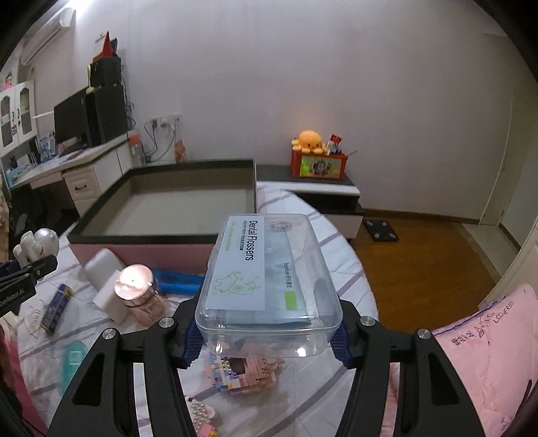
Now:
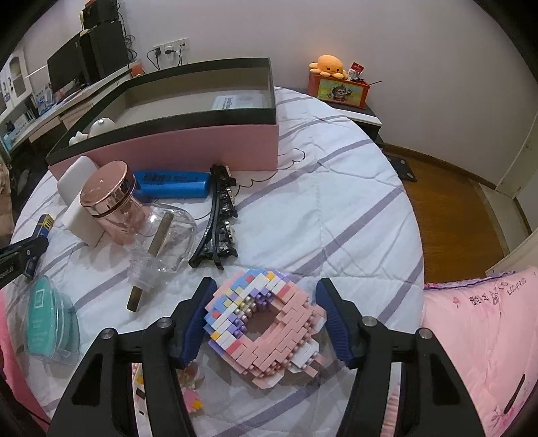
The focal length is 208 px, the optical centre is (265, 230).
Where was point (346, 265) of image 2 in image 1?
hidden
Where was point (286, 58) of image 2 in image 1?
[270, 137]
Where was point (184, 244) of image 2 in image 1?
hidden
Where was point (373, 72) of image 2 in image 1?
[351, 138]
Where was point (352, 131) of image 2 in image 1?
[321, 229]
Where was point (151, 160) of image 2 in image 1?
[164, 262]
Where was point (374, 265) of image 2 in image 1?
hidden
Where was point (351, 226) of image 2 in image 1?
hidden
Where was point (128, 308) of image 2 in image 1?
hidden
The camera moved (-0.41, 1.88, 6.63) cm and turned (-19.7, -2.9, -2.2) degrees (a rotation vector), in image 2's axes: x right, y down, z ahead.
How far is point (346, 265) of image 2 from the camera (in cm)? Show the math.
Same point in image 1: hidden, so can't triangulate
Estimated depth ≈ 12.7 cm
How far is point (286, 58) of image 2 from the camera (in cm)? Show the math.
Same point in image 1: (270, 137)
Lens distortion: too large to triangulate
Estimated depth ≈ 91.1 cm
